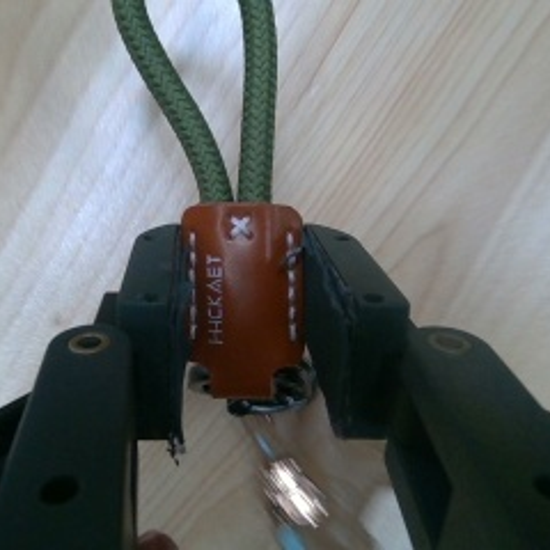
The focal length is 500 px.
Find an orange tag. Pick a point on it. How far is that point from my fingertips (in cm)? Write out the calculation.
Where the fingertips would meet: at (233, 253), depth ≈ 10.8 cm
Orange tag: at (239, 234), depth ≈ 9.8 cm
Forward = object depth - fingertip depth = 9.8 - 10.8 = -1.0 cm
Right of the fingertips ≈ 0.1 cm
Down from the fingertips ≈ -0.3 cm
Total distance = √(forward² + right² + down²) = √((-1.0)² + 0.1² + (-0.3)²) = 1.0 cm
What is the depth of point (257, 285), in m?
0.098
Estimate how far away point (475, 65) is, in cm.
14.4
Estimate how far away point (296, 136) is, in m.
0.143
